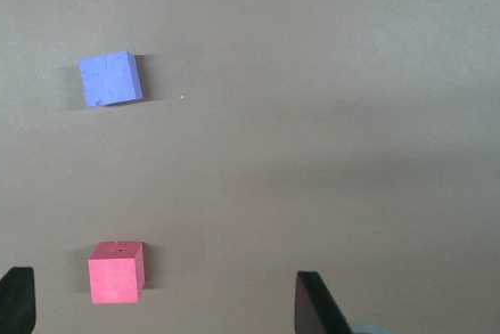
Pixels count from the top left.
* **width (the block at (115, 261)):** 70 millimeters.
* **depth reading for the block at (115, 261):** 552 millimeters.
